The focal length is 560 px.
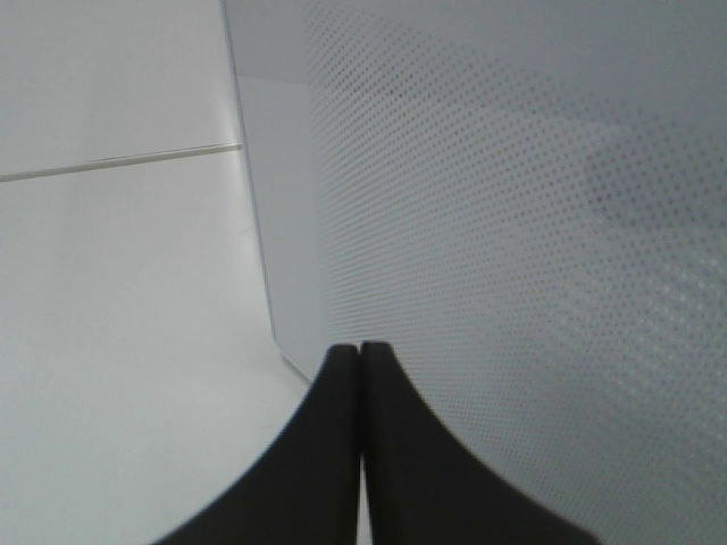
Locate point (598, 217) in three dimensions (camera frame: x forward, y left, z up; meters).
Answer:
(0.119, -0.050, 0.006)

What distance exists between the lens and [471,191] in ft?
0.47

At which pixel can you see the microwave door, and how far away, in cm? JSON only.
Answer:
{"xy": [511, 227], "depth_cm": 13.8}

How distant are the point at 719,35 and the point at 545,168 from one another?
41mm

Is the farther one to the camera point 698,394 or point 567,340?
point 567,340

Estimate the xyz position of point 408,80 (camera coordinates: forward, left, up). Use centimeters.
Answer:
(14.3, -1.2, 4.3)

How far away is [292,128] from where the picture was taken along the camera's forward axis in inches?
7.69

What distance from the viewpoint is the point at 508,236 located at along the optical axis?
14.0 centimetres

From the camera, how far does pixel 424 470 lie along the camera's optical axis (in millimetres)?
73

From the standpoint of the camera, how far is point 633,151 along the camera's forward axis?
0.355 ft

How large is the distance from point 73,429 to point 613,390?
263mm

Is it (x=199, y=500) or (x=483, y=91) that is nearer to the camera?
(x=483, y=91)

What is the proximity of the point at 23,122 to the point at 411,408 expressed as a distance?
57.7 centimetres

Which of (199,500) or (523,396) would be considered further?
(199,500)

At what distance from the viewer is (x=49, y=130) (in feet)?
1.73

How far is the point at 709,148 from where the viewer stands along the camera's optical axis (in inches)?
3.85

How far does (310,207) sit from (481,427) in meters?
0.10

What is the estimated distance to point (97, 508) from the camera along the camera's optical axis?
0.26m
